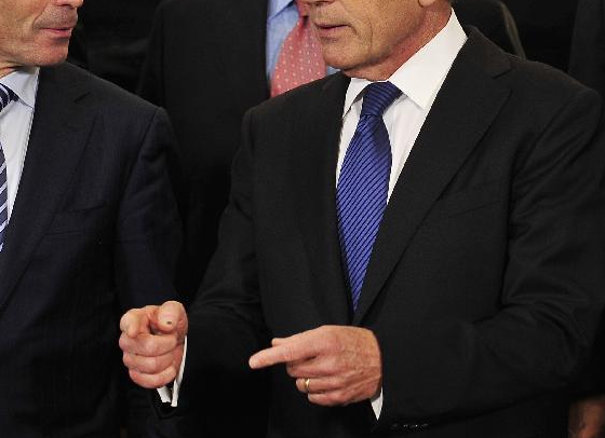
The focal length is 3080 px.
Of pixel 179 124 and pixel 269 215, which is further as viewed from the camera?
pixel 179 124

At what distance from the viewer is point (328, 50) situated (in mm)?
5393

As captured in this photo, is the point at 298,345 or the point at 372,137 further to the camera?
the point at 372,137

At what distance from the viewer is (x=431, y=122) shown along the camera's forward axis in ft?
16.7

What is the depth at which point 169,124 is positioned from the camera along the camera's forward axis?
19.2 feet

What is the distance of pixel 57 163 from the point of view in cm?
561

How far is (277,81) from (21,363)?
151 cm

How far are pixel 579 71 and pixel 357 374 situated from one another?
2.03m

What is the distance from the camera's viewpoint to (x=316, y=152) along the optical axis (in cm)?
531

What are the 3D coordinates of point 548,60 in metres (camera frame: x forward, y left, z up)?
(7.49, -0.60, 0.38)

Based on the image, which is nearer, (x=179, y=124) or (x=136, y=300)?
(x=136, y=300)

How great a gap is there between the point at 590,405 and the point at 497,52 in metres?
1.17

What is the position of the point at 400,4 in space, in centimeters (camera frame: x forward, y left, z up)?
(534, -17, 37)

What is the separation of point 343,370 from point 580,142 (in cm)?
74

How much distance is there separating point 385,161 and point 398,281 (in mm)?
304

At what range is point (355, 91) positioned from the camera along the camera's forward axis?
5438mm

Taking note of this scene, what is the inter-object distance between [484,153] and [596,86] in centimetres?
140

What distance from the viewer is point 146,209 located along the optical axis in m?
5.68

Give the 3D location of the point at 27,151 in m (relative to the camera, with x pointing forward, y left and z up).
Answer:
(5.64, 0.50, 0.12)

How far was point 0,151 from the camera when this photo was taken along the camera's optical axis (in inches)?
223

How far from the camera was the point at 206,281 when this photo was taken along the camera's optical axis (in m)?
5.52

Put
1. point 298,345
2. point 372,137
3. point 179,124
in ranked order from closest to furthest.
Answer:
point 298,345
point 372,137
point 179,124

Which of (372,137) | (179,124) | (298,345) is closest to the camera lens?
(298,345)
